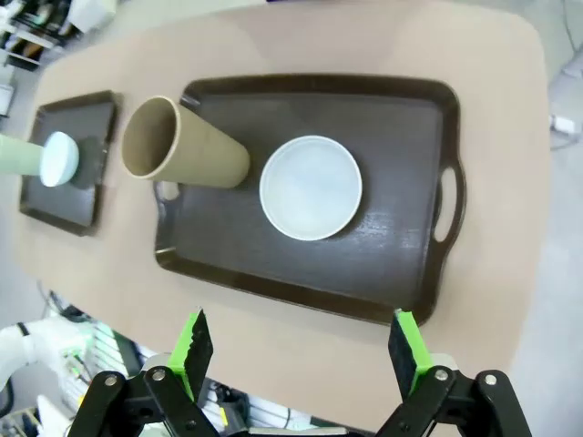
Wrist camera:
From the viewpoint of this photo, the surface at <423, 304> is 35 centimetres away.
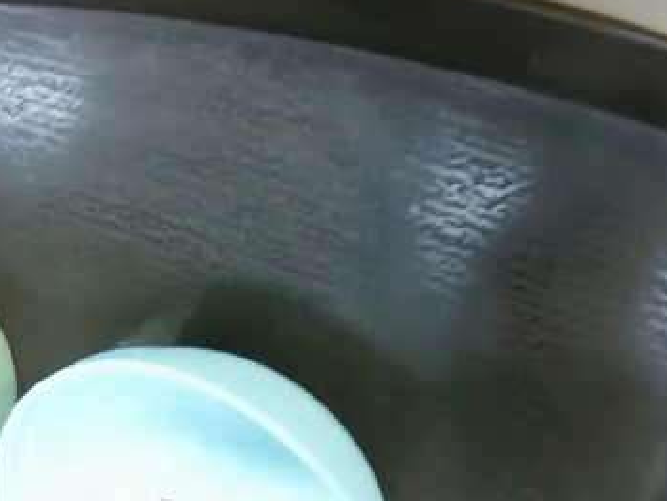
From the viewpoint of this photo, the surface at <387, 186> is 17 centimetres away.
